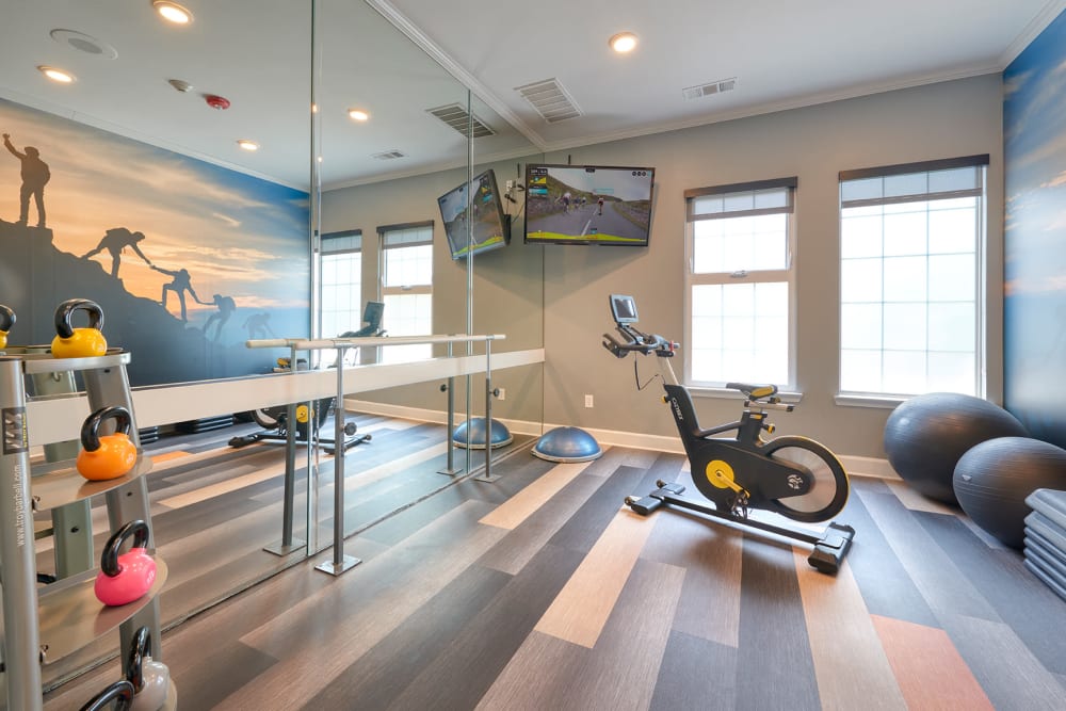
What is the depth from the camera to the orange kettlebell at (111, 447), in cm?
94.7
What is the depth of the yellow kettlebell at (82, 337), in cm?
98.2
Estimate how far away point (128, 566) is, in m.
0.984
